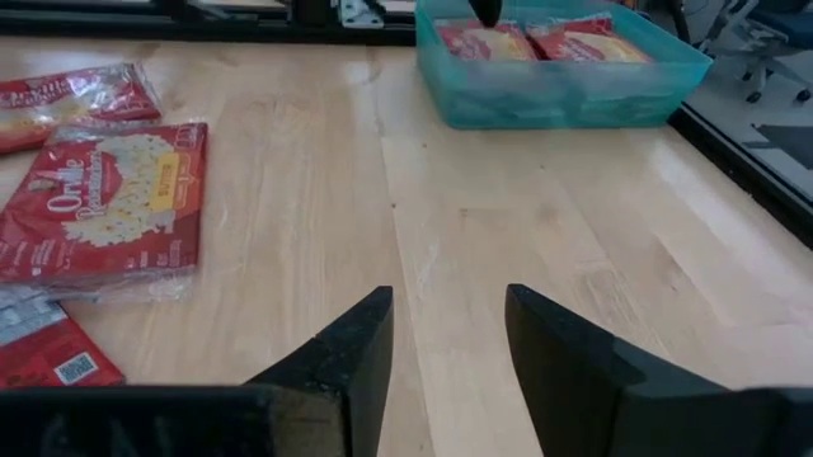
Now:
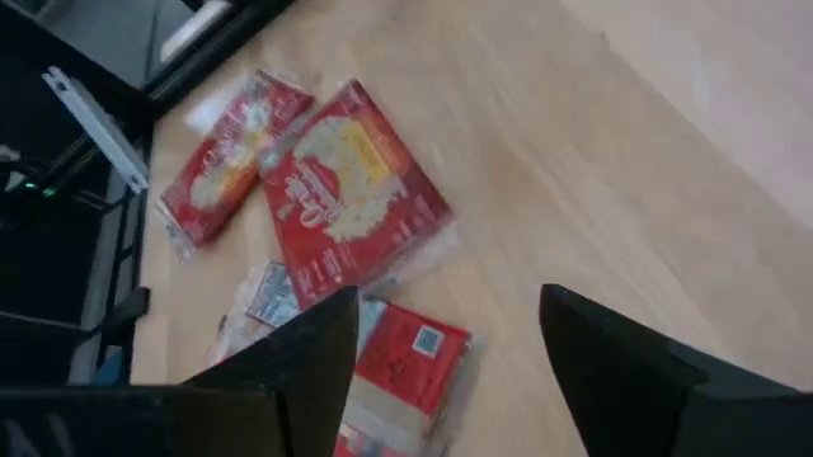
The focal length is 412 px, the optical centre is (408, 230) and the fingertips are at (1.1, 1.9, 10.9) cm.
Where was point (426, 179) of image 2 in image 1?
[197, 230]
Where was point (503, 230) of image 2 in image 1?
[228, 303]
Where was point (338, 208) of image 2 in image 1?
[97, 211]
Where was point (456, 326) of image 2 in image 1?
[117, 365]
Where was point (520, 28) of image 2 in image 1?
[350, 168]
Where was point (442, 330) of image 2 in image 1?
[100, 364]
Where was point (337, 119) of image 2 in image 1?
[162, 142]
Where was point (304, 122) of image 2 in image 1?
[132, 127]
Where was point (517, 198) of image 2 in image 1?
[256, 285]
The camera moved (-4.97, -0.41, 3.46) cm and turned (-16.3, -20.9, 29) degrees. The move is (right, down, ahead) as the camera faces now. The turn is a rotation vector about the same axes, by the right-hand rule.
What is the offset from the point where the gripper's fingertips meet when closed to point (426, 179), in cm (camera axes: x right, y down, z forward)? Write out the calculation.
Match in image 1: (197, 230)
Lens distortion: small
Without the rotation = (197, 230) rotated by (16.3, 20.9, -29) degrees = (353, 179)
Parallax in x = 353 − 426 = -73 px
Pixels from centre = 353 − 408 = -55 px
Depth = (focal length × move right − pixels from centre × move ahead) ÷ parallax = (412 × (-4.97) − (-55) × 3.46) ÷ (-73) = (-2047.64 − (-190.3)) ÷ (-73) = -1857.34 ÷ (-73) = 25.4 cm
Right of the camera = (x − centre x) × depth ÷ focal length = (426 − 408) × 25.4 ÷ 412 = 1.1 cm
Down from the camera = (y − centre y) × depth ÷ focal length = (179 − 230) × 25.4 ÷ 412 = -3.1 cm
From the fingertips = (right, down, depth) − fingertips = (1.1, -3.1, 25.4) − (1.1, 1.9, 10.9) = (0.0, -5.0, 14.5) cm
Would the fingertips close on that exact spot? no
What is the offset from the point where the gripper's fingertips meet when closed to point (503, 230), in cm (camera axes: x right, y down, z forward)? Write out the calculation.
Match in image 1: (228, 303)
Lens distortion: small
Without the rotation = (228, 303) rotated by (16.3, 20.9, -29) degrees = (410, 222)
Parallax in x = 410 − 503 = -93 px
Pixels from centre = 410 − 408 = 2 px
Depth = (focal length × move right − pixels from centre × move ahead) ÷ parallax = (412 × (-4.97) − 2 × 3.46) ÷ (-93) = (-2047.64 − 6.92) ÷ (-93) = -2054.56 ÷ (-93) = 22.1 cm
Right of the camera = (x − centre x) × depth ÷ focal length = (503 − 408) × 22.1 ÷ 412 = 5.1 cm
Down from the camera = (y − centre y) × depth ÷ focal length = (230 − 230) × 22.1 ÷ 412 = 0.0 cm
From the fingertips = (right, down, depth) − fingertips = (5.1, 0.0, 22.1) − (1.1, 1.9, 10.9) = (4.0, -1.9, 11.2) cm
Would the fingertips close on that exact spot? no
